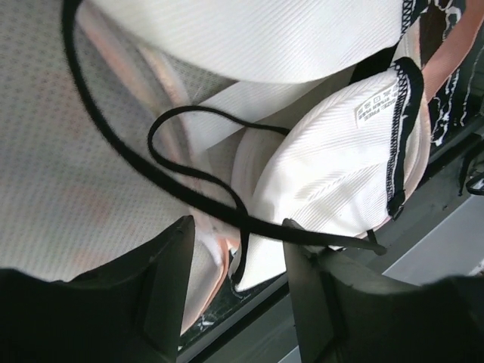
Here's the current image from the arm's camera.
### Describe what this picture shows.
A dark gripper reaches towards a pile of pale fabric items with dark edging and thin strips, with pinkish bands among them.

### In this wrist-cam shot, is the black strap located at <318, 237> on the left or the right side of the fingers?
Right

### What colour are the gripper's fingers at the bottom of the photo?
The gripper's fingers are black.

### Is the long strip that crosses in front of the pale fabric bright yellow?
No, it's black.

